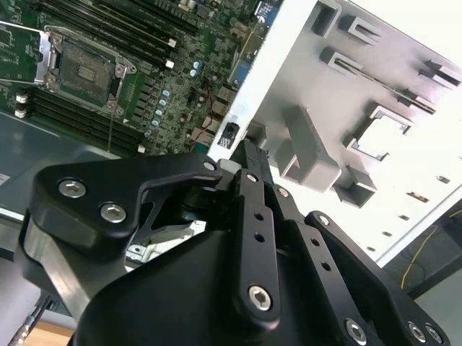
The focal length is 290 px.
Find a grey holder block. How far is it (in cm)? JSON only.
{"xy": [355, 194], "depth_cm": 39.6}
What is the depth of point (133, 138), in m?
0.37
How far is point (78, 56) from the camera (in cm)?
31.5
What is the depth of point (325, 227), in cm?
11.3
